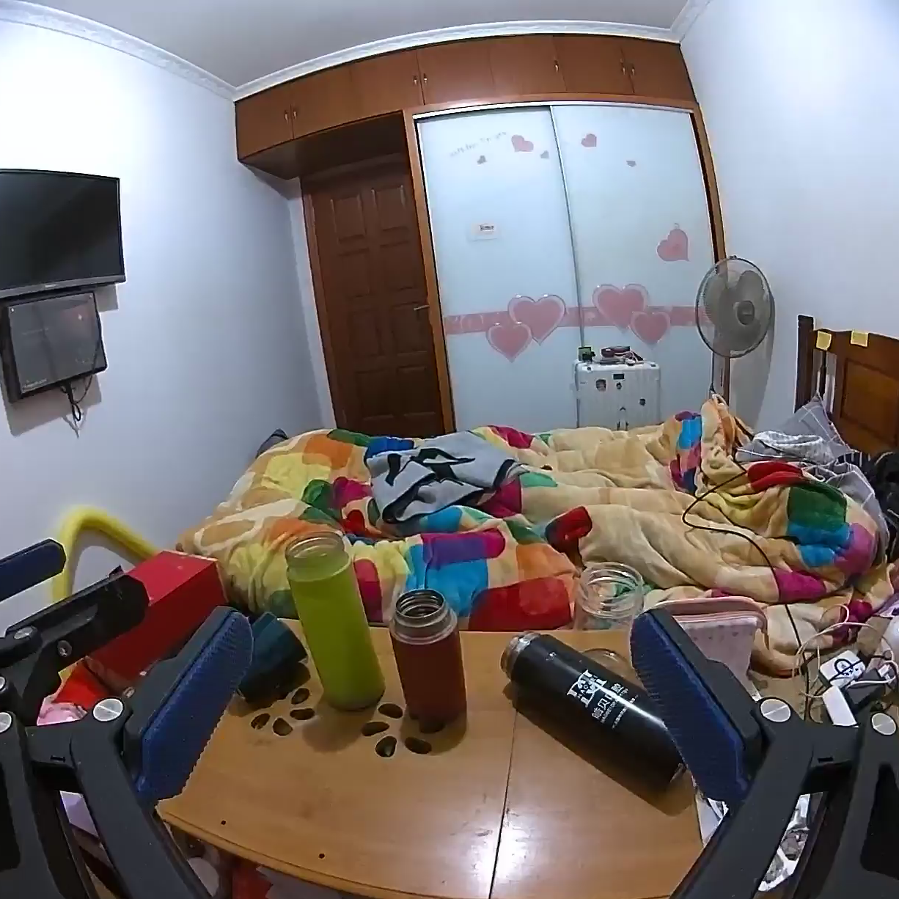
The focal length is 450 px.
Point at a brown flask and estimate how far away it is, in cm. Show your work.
Location: (427, 659)
Endpoints: (396, 666), (461, 653)
Span in the image = sqrt((461 - 396)**2 + (666 - 653)**2) = 66 px
Actual span ~ 5.7 cm
Depth = focal length * actual span / span in the image = 450 * 5.7 / 66 = 38.9 cm
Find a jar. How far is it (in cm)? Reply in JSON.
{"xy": [608, 595], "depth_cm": 38.1}
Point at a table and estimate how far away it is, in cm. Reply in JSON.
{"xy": [331, 813], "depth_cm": 29.6}
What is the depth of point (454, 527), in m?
0.863
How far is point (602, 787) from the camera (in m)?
0.294
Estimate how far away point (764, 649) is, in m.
0.523
